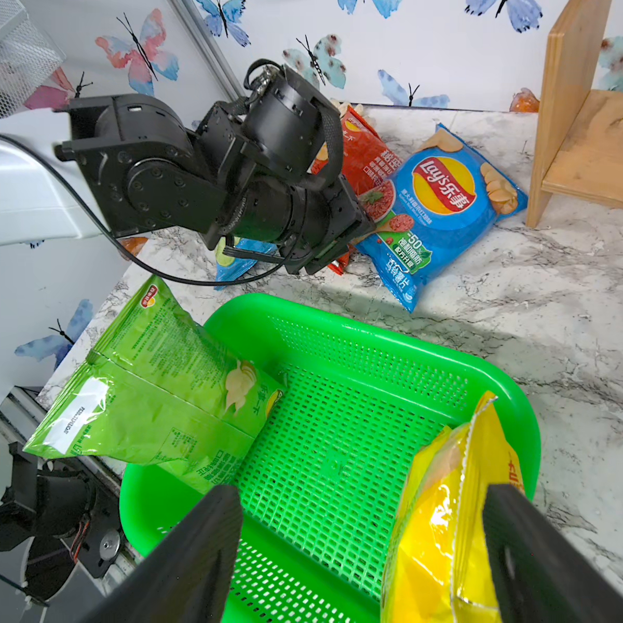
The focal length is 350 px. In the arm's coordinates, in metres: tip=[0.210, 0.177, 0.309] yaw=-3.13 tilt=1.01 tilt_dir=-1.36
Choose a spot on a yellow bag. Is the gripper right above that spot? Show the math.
Yellow bag: pixel (438, 587)
Where the gripper would land: (415, 516)
Error right in the image ≈ 0.009 m
Error up in the image ≈ -0.028 m
Image right, in the arm's axes = (cos(yaw), sin(yaw)) = (cos(-3.13), sin(-3.13)) = (-1.000, -0.012)
Image up, in the arm's axes = (-sin(yaw), cos(yaw)) = (0.012, -1.000)
Move = error right · image right + error up · image up = 0.009 · (-1.000, -0.012) + (-0.028) · (0.012, -1.000) = (-0.009, 0.028) m
Target = tip + move = (0.210, 0.177) + (-0.009, 0.028) = (0.201, 0.205) m
Length of the move = √((-0.009)² + 0.028²) = 0.029 m
Lined up (within 0.02 m)? 0.029 ≥ 0.02, so no
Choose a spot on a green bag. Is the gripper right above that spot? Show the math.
Green bag: pixel (161, 398)
Where the gripper would land: (415, 516)
Error right in the image ≈ -0.234 m
Error up in the image ≈ 0.088 m
Image right, in the arm's axes = (cos(yaw), sin(yaw)) = (cos(-3.13), sin(-3.13)) = (-1.000, -0.012)
Image up, in the arm's axes = (-sin(yaw), cos(yaw)) = (0.012, -1.000)
Move = error right · image right + error up · image up = -0.234 · (-1.000, -0.012) + 0.088 · (0.012, -1.000) = (0.235, -0.085) m
Target = tip + move = (0.210, 0.177) + (0.235, -0.085) = (0.445, 0.092) m
Length of the move = √(0.235² + (-0.085)²) = 0.250 m
Lined up (within 0.02 m)? 0.250 ≥ 0.02, so no
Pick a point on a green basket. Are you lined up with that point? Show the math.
Green basket: pixel (379, 388)
Where the gripper would land: (415, 516)
Error right in the image ≈ -0.061 m
Error up in the image ≈ 0.128 m
Image right, in the arm's axes = (cos(yaw), sin(yaw)) = (cos(-3.13), sin(-3.13)) = (-1.000, -0.012)
Image up, in the arm's axes = (-sin(yaw), cos(yaw)) = (0.012, -1.000)
Move = error right · image right + error up · image up = -0.061 · (-1.000, -0.012) + 0.128 · (0.012, -1.000) = (0.063, -0.127) m
Target = tip + move = (0.210, 0.177) + (0.063, -0.127) = (0.273, 0.050) m
Length of the move = √(0.063² + (-0.127)²) = 0.142 m
Lined up (within 0.02 m)? 0.142 ≥ 0.02, so no
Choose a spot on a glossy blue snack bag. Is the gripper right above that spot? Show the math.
Glossy blue snack bag: pixel (434, 208)
Where the gripper would land: (415, 516)
Error right in the image ≈ 0.031 m
Error up in the image ≈ 0.312 m
Image right, in the arm's axes = (cos(yaw), sin(yaw)) = (cos(-3.13), sin(-3.13)) = (-1.000, -0.012)
Image up, in the arm's axes = (-sin(yaw), cos(yaw)) = (0.012, -1.000)
Move = error right · image right + error up · image up = 0.031 · (-1.000, -0.012) + 0.312 · (0.012, -1.000) = (-0.027, -0.312) m
Target = tip + move = (0.210, 0.177) + (-0.027, -0.312) = (0.183, -0.135) m
Length of the move = √((-0.027)² + (-0.312)²) = 0.313 m
Lined up (within 0.02 m)? 0.313 ≥ 0.02, so no
